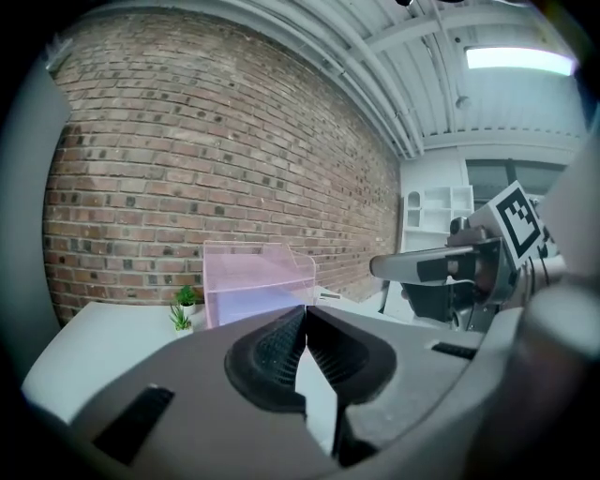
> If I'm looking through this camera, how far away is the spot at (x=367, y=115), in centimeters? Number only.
128.1
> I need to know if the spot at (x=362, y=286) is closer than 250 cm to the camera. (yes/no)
yes
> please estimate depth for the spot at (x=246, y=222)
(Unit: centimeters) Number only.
61.3
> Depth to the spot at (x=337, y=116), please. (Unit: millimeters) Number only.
937
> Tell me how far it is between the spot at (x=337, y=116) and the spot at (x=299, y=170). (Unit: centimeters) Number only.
70.6
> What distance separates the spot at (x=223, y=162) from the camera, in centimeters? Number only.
51.7
